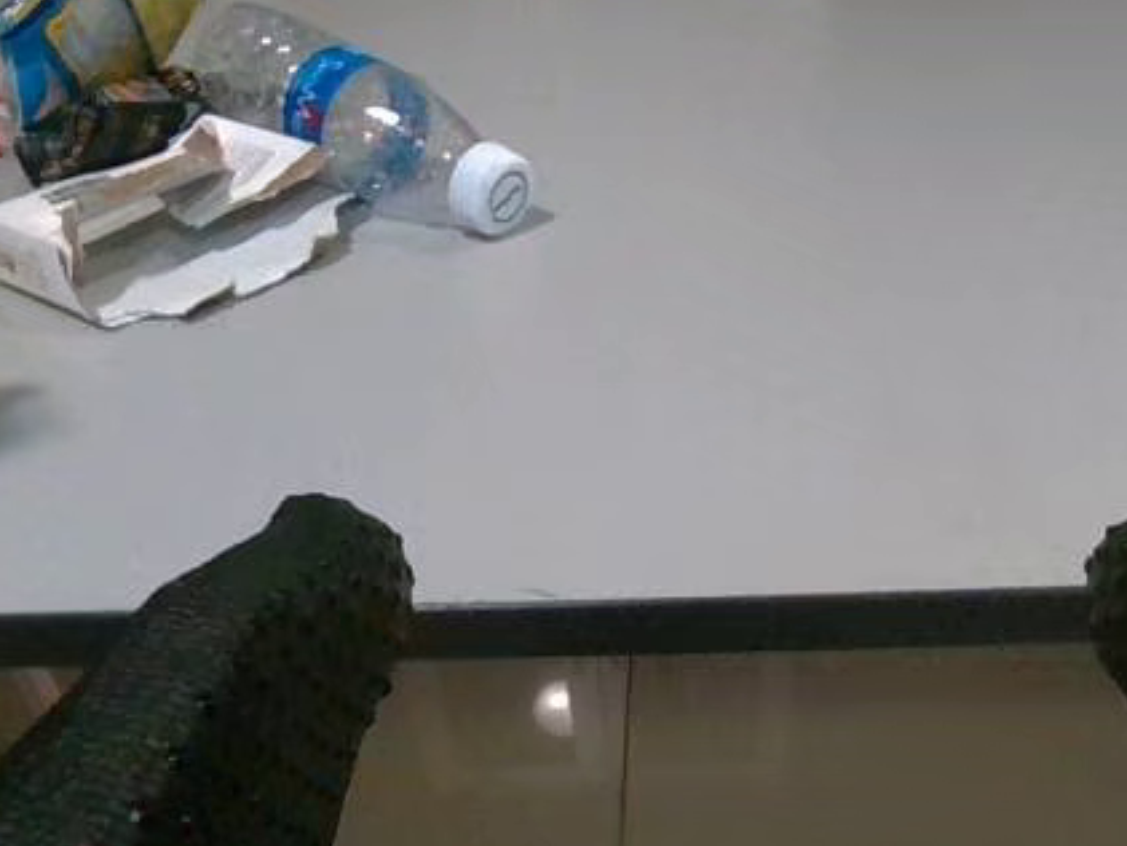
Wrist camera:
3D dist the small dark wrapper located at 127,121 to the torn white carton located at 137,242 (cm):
7.9
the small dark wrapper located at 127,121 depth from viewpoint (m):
0.417
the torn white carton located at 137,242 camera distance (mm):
370
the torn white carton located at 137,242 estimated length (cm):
10.7
